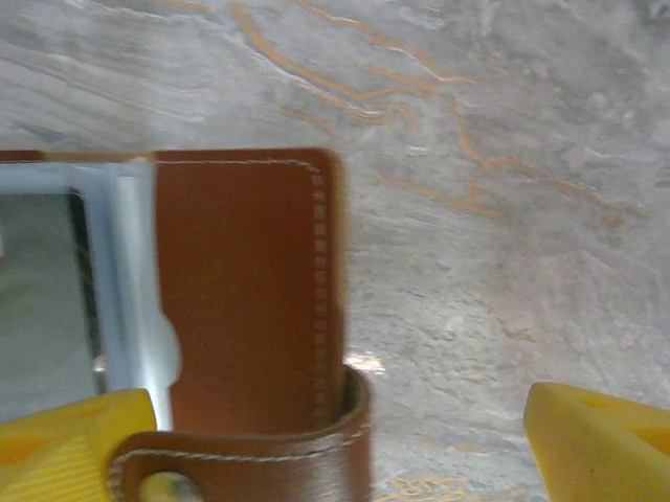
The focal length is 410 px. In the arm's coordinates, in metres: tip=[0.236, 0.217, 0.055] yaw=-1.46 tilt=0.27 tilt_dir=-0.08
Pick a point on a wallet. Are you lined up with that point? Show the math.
Wallet: pixel (270, 410)
Where the gripper would land: (338, 385)
Offset right in the image ≈ -0.018 m
Offset up in the image ≈ -0.008 m
Image right, in the arm's axes = (cos(yaw), sin(yaw)) = (cos(-1.46), sin(-1.46)) = (0.111, -0.994)
Image up, in the arm's axes = (-sin(yaw), cos(yaw)) = (0.994, 0.111)
Move = offset right × image right + offset up × image up = -0.018 × (0.111, -0.994) + (-0.008) × (0.994, 0.111) = (-0.010, 0.017) m
Goal = tip + move = (0.236, 0.217) + (-0.010, 0.017) = (0.226, 0.234) m
Length of the move = √((-0.010)² + 0.017²) = 0.01972 m
Lined up (within 0.02 m)? 0.01972 < 0.02, so yes
